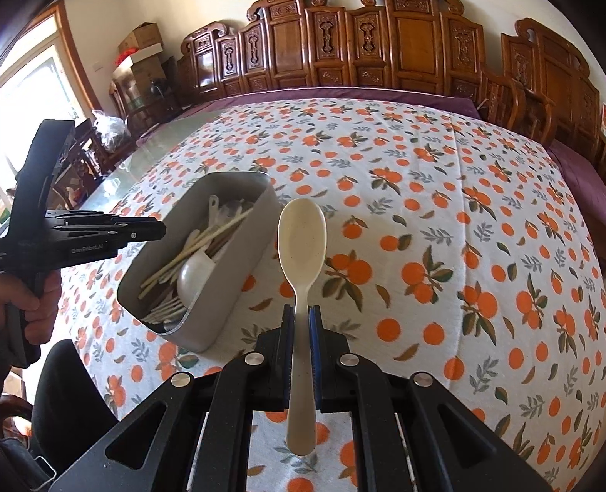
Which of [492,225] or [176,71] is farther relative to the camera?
[176,71]

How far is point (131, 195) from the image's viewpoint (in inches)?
18.12

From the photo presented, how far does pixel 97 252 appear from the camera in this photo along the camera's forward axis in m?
0.12

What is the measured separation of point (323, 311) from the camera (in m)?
0.21

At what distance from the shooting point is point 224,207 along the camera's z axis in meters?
0.33

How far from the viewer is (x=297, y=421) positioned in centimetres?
8.6

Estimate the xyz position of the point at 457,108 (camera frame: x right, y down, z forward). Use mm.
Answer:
(637, -577, 706)

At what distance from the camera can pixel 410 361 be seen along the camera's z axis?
0.16 meters

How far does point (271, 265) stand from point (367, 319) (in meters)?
0.12

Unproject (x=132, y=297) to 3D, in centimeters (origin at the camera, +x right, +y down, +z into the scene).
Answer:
(-19.7, 5.7, 21.7)

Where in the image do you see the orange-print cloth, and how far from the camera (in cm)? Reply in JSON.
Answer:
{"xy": [457, 226], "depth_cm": 23.7}

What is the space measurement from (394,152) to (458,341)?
30.2cm

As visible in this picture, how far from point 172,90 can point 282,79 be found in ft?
3.32

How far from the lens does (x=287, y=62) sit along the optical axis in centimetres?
108.1

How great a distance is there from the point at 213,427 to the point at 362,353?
0.16 metres

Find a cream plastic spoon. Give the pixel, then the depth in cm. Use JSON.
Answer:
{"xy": [301, 242], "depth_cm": 15.2}

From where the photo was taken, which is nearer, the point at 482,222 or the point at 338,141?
the point at 482,222

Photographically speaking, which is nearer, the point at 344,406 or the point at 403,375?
the point at 344,406

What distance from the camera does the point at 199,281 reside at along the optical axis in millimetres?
223

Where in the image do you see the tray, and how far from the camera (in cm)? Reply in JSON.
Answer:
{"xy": [233, 265], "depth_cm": 21.6}
